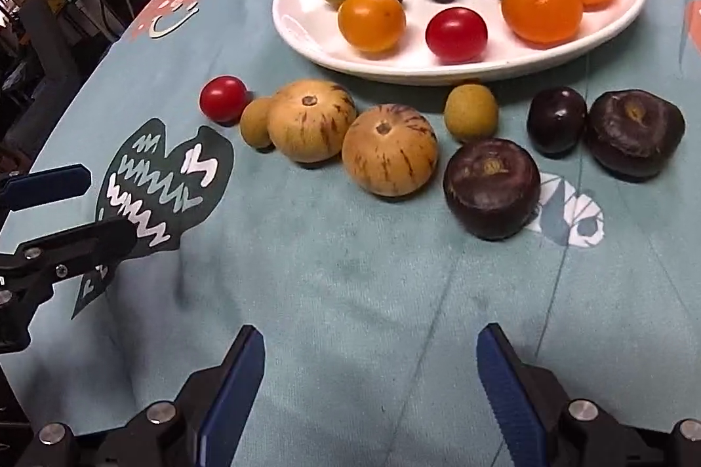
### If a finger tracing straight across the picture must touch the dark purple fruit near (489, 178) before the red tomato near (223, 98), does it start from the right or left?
Right

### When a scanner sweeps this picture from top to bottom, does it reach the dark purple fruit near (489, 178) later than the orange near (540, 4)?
Yes

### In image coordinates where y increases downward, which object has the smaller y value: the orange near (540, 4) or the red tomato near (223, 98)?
The orange

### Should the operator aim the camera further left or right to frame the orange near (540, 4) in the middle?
Right

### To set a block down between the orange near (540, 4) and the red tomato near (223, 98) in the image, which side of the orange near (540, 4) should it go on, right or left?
Left

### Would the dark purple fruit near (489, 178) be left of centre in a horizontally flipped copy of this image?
Yes

